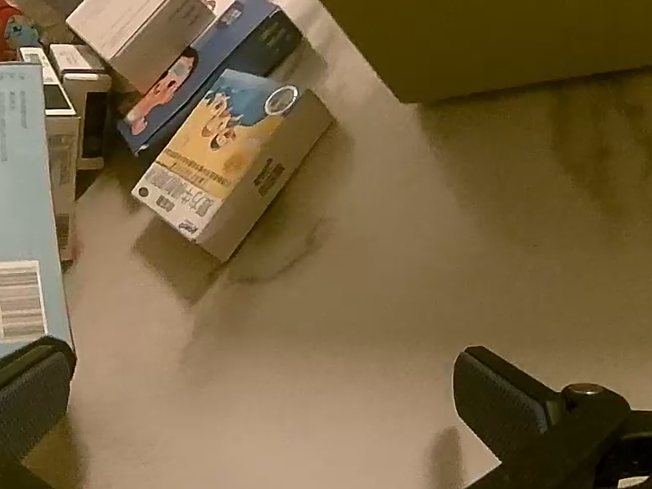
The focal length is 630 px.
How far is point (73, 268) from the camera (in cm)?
33.4
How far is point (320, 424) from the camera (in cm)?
18.9
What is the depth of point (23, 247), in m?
0.22
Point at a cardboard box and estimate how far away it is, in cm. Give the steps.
Pixel: (248, 134)
Edges: (176, 229), (286, 84)
Size in the image = sqrt((286 - 176)^2 + (229 - 84)^2) = 182 px
Actual size: about 7.7 cm
Depth = focal length * actual size / size in the image = 630 * 7.7 / 182 = 26.7 cm
